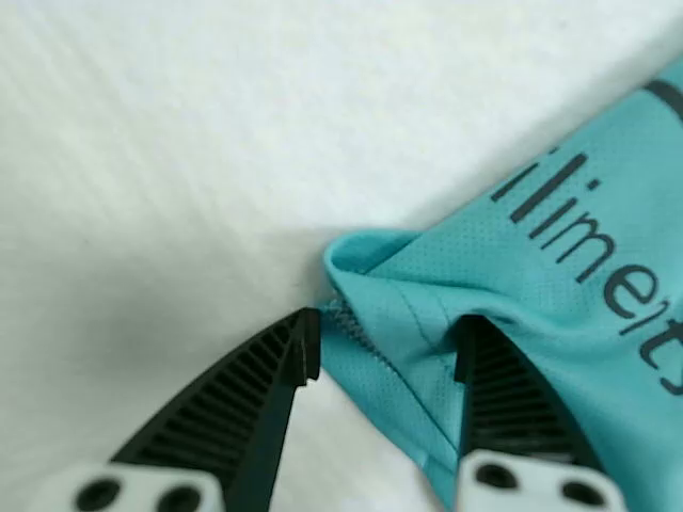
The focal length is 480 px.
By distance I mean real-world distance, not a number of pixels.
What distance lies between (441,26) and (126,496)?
9.9 cm

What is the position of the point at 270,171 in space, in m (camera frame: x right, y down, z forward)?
(-0.016, -0.019, 0.107)

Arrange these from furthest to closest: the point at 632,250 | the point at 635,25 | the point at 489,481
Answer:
the point at 632,250, the point at 635,25, the point at 489,481

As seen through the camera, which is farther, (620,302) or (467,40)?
(620,302)

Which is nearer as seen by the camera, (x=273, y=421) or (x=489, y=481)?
(x=489, y=481)

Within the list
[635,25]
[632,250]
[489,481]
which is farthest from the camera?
[632,250]

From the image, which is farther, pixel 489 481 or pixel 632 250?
pixel 632 250

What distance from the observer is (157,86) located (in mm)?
98

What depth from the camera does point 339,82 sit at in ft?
0.326

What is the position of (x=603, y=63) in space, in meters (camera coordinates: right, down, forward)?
(0.054, -0.040, 0.100)

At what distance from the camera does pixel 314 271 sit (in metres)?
0.118

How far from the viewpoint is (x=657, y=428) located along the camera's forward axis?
0.423ft

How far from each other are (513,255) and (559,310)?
2.0 cm

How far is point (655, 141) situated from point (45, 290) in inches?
5.75

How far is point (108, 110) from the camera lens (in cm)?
10.0

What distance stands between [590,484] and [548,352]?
0.186 ft

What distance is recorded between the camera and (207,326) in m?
0.124

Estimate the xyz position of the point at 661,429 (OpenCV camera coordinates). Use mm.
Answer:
(85, 46, 129)

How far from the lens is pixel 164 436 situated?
0.086 m

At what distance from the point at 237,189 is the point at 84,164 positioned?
0.033 meters

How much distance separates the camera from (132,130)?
0.102m

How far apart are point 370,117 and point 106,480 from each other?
0.082 m

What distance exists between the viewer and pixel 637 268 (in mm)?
119
